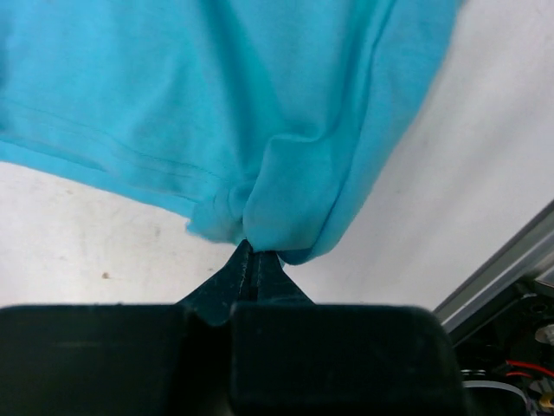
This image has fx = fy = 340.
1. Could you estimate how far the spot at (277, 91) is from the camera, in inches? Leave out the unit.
5.2
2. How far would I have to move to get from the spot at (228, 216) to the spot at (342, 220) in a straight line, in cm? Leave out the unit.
5.6
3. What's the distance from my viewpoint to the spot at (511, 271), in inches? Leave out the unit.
7.3
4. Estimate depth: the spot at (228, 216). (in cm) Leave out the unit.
17.0
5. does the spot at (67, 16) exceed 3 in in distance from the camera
yes
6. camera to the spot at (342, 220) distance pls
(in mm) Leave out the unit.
151
